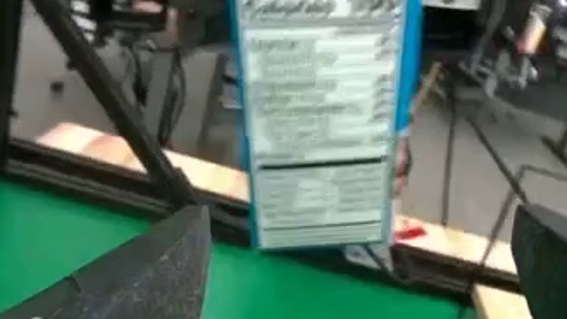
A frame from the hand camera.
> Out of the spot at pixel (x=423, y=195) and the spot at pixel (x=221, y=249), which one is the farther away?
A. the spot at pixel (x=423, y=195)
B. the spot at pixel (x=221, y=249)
A
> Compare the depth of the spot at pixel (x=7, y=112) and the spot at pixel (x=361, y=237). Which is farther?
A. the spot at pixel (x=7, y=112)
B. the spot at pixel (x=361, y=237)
A
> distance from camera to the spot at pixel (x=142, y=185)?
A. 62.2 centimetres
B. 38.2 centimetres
A
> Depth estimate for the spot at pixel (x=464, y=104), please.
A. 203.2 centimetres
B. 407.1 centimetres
B
